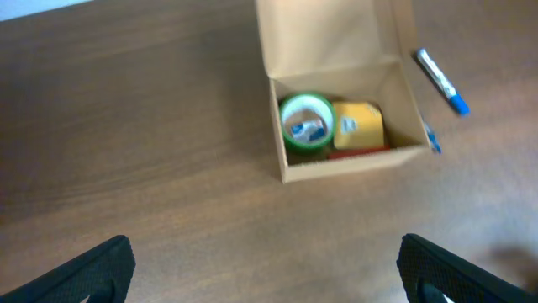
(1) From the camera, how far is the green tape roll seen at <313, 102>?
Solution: ~0.440m
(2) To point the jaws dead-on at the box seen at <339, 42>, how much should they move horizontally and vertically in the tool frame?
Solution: right 0.098m / up 0.042m
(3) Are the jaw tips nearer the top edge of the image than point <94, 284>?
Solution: yes
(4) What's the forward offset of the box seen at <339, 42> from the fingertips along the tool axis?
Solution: ~0.343m
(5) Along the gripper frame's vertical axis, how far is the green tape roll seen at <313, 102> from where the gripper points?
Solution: down 0.050m
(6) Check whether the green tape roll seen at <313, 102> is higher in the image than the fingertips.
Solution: yes
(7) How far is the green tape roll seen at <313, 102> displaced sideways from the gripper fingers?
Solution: right 0.069m
